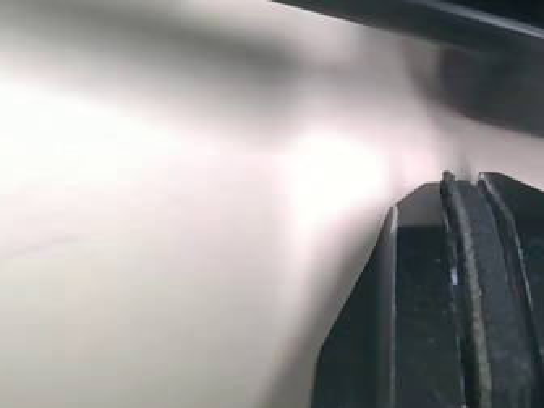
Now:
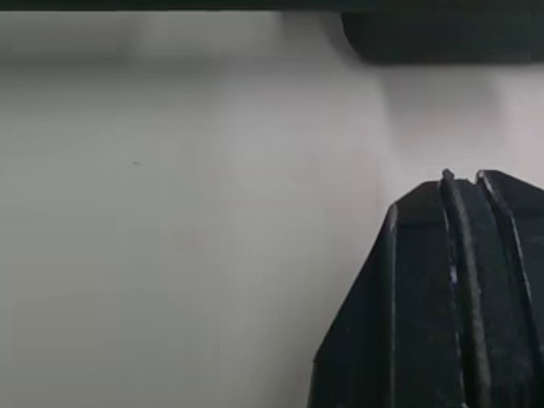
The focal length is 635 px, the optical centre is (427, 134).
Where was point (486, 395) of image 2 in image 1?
on the gripper
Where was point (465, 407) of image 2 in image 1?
on the gripper
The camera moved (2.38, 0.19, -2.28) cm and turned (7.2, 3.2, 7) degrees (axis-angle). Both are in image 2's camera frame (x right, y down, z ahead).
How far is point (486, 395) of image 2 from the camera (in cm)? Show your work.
Match in image 1: it moves with the camera, so can't triangulate
Estimated depth ≈ 5.8 cm
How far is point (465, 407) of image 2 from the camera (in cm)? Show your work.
Match in image 1: it moves with the camera, so can't triangulate
Estimated depth ≈ 5.7 cm
